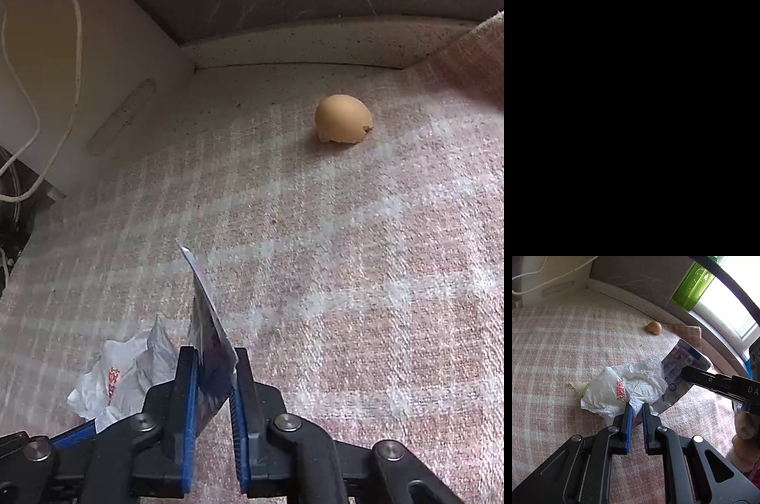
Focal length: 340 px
In this image, the depth of the spot at pixel <448, 426> is roughly 10 cm.
The nearer to the camera, of the spot at pixel <41, 377> and the spot at pixel <15, 141>, is the spot at pixel <41, 377>.
Taking depth into account, the spot at pixel <448, 426> and the spot at pixel <242, 13> are 40 cm apart.
